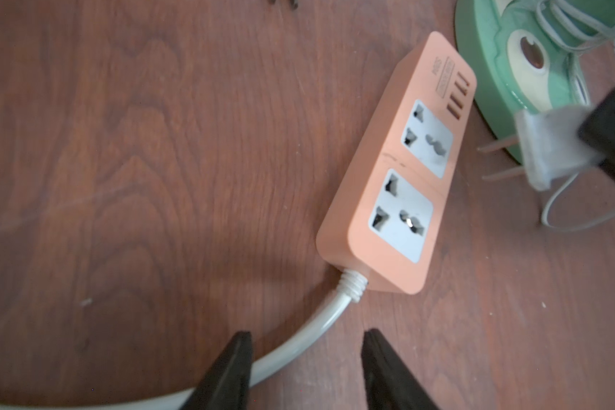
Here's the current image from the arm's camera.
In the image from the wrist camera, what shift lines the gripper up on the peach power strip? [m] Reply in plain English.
Getting the TCP in line with the peach power strip takes 0.032 metres right and 0.027 metres up.
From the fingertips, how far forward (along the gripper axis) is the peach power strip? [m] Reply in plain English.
The axial distance from the jaws to the peach power strip is 0.030 metres.
